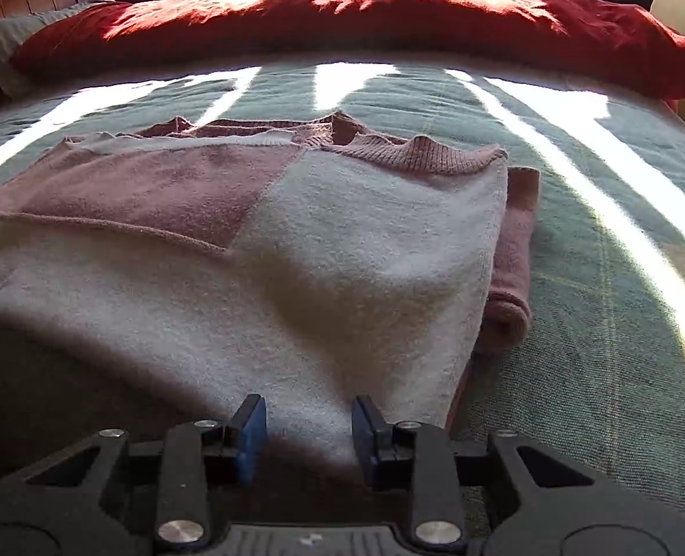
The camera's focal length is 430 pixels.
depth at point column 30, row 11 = 1.11 metres
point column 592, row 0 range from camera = 0.76 metres
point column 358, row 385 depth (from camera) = 0.17 metres
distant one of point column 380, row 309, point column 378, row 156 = point column 378, row 156
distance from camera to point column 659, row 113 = 0.57 metres
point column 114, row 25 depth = 0.93 metres
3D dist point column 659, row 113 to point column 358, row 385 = 0.76 metres
